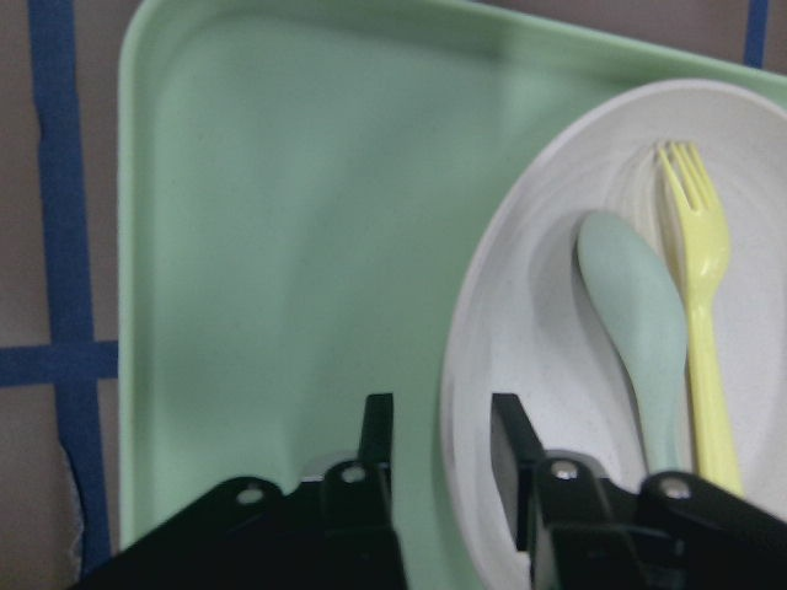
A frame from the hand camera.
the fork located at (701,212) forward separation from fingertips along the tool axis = 47 millimeters.
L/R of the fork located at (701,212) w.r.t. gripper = Right.
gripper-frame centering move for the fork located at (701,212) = Right: 87 millimeters, up: 58 millimeters.
